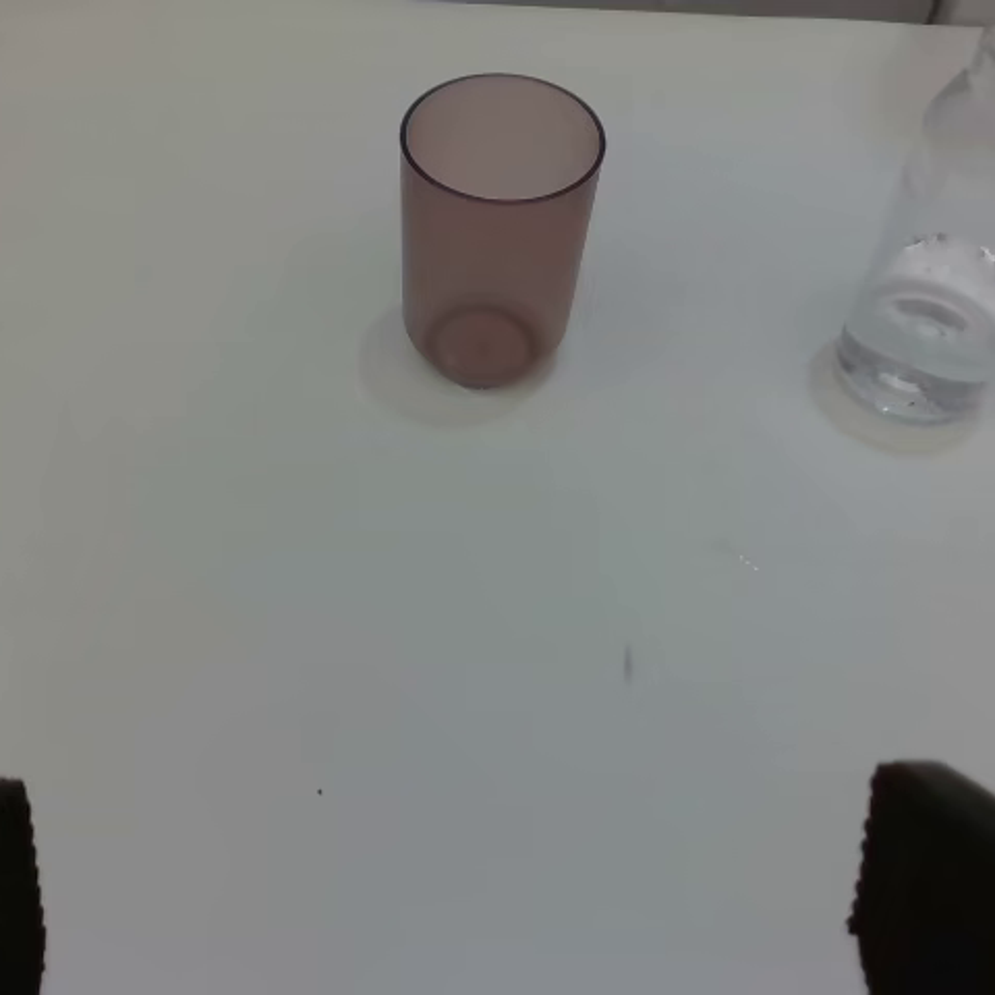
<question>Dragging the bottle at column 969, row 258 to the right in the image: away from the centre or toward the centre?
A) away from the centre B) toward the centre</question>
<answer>A</answer>
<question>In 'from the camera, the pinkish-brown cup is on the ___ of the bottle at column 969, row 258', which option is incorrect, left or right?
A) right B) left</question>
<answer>A</answer>
